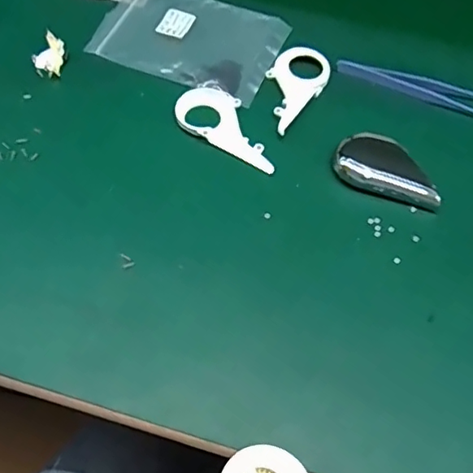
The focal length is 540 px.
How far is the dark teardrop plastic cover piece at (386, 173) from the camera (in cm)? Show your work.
Edges: (332, 164), (439, 196)
True size ≈ 8.2 cm
Apparent size = √((439 − 332)² + (196 − 164)²) = 112 px
Distance = focal length × true size / apparent size = 540 × 8.2 / 112 = 39.5 cm
